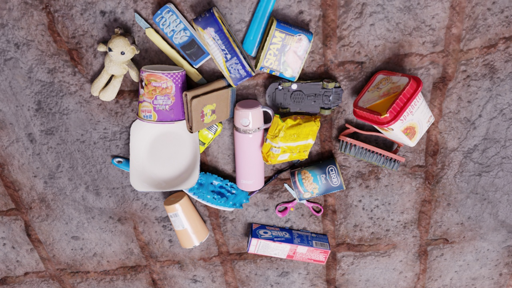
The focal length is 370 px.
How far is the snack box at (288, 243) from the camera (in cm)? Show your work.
Edges: (248, 238), (330, 250)
Real span across the line of sight ≈ 21.2 cm
Apparent span = sqrt((330 - 248)^2 + (250 - 238)^2) = 83 px
Depth = focal length * real span / apparent span = 370 * 21.2 / 83 = 94.5 cm
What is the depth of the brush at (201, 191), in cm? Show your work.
Edges: (116, 156), (241, 208)
Real span across the line of sight ≈ 30.9 cm
Apparent span = sqrt((241 - 116)^2 + (208 - 156)^2) = 135 px
Depth = focal length * real span / apparent span = 370 * 30.9 / 135 = 84.7 cm
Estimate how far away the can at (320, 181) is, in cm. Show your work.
Edges: (292, 186), (340, 173)
Real span across the line of sight ≈ 11.4 cm
Apparent span = sqrt((340 - 292)^2 + (186 - 173)^2) = 50 px
Depth = focal length * real span / apparent span = 370 * 11.4 / 50 = 84.4 cm
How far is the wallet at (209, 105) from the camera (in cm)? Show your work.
Edges: (184, 114), (235, 96)
Real span across the line of sight ≈ 10.8 cm
Apparent span = sqrt((235 - 184)^2 + (114 - 96)^2) = 54 px
Depth = focal length * real span / apparent span = 370 * 10.8 / 54 = 74.0 cm
